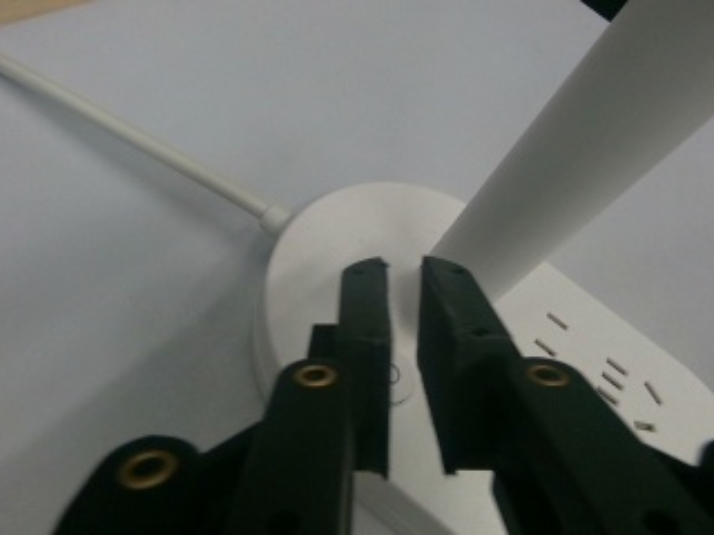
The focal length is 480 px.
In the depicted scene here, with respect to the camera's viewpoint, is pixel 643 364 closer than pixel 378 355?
No

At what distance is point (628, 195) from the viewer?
269 mm

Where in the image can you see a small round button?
(396, 373)

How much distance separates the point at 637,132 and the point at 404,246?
0.087m

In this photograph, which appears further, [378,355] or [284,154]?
[284,154]

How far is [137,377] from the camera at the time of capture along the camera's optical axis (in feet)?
0.464

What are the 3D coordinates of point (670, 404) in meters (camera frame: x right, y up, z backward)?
(0.102, -0.045, -0.157)

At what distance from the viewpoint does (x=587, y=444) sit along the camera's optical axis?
0.184 feet

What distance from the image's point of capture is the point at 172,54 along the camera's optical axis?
21.8 cm

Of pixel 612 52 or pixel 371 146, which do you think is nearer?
pixel 612 52

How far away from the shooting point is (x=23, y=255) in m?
0.150

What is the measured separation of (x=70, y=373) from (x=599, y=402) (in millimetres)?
136

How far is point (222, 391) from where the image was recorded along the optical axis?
14.7 centimetres

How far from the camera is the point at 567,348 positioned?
15.7cm

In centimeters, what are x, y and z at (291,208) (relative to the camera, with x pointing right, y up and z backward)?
(-2.6, 2.4, -19.3)

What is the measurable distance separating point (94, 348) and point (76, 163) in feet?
0.240

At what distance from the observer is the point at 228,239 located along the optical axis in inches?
6.91
